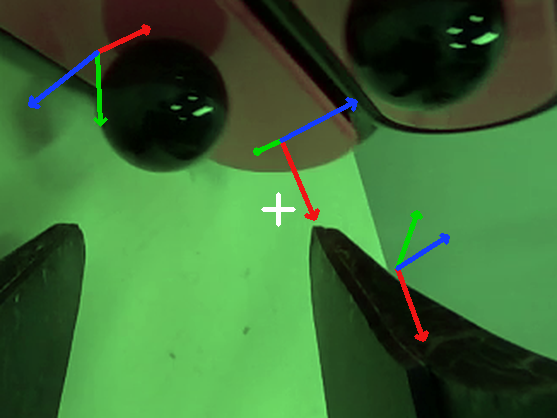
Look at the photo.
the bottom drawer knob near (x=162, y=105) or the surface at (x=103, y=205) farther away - The surface at (x=103, y=205)
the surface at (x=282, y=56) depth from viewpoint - 15.7cm
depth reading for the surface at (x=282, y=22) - 14.5cm
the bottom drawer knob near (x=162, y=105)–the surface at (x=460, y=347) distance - 8.2cm
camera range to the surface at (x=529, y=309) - 51.9cm
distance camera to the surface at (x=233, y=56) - 15.5cm
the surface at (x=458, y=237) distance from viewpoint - 50.0cm
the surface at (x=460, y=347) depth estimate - 8.3cm
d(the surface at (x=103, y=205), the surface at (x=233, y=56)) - 5.6cm
